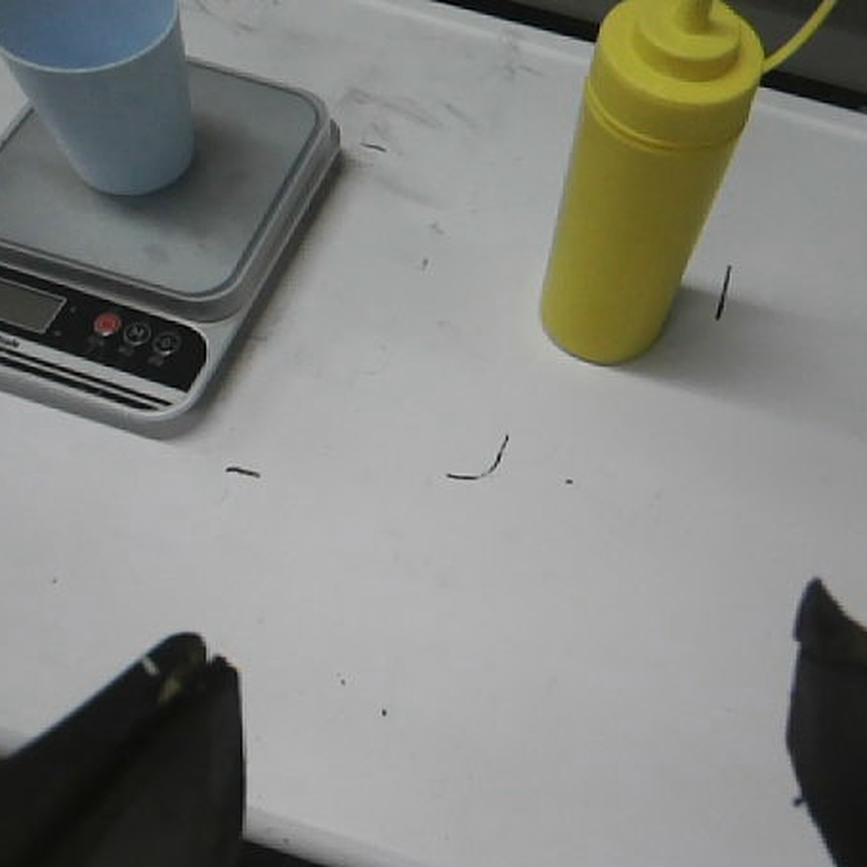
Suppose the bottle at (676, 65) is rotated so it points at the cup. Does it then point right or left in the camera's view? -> left
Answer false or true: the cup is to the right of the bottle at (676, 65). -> false
